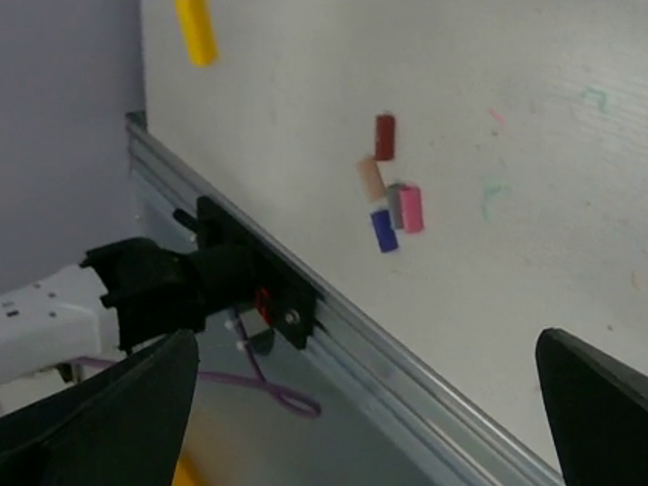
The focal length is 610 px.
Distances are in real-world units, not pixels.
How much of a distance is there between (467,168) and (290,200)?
0.210m

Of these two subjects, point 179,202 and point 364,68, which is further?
point 179,202

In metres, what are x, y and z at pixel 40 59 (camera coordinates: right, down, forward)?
(-0.311, -0.203, 0.677)

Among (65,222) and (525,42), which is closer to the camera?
(525,42)

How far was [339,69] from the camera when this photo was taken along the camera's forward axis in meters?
0.434

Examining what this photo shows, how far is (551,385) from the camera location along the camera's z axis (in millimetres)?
127

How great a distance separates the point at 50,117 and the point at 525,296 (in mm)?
594

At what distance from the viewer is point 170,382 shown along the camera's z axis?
0.124 meters

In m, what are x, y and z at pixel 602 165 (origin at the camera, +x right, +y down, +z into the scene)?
(0.139, -0.039, 0.291)

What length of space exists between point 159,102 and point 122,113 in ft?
0.293

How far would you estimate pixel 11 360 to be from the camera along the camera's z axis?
46.0 cm

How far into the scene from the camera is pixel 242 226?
605 mm

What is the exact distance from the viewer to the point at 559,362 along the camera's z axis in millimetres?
122

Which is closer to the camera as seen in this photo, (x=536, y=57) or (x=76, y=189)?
(x=536, y=57)

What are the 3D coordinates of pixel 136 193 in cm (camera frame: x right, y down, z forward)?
(-25.0, -6.8, 82.9)

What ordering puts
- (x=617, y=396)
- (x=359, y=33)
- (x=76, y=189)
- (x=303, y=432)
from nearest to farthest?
(x=617, y=396), (x=359, y=33), (x=303, y=432), (x=76, y=189)

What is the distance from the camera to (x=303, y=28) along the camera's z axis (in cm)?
45.2

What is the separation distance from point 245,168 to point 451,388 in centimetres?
28.6

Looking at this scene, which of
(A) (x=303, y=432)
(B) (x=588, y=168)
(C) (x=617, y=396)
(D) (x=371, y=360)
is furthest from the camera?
(A) (x=303, y=432)

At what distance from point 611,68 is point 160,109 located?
21.56 inches

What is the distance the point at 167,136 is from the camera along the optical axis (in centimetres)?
71.3

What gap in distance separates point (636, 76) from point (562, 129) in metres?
0.047

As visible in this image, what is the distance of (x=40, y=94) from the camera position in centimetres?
69.7
